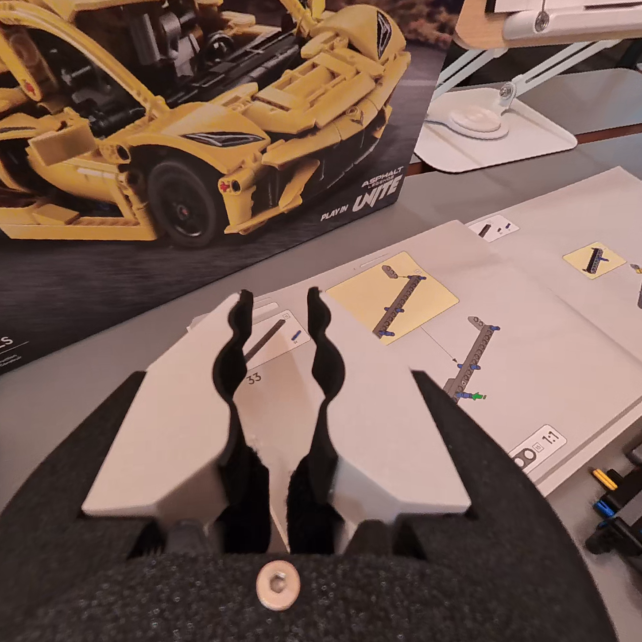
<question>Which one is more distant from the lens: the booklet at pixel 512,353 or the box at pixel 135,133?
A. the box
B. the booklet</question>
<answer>B.</answer>
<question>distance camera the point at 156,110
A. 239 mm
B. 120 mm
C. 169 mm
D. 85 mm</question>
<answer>C.</answer>
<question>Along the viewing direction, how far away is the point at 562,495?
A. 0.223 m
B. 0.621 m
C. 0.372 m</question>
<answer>A.</answer>
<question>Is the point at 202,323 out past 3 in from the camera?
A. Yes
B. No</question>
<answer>A.</answer>
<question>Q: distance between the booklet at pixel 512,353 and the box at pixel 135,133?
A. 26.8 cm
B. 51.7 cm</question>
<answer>A.</answer>
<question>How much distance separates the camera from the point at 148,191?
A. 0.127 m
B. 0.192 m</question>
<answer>B.</answer>
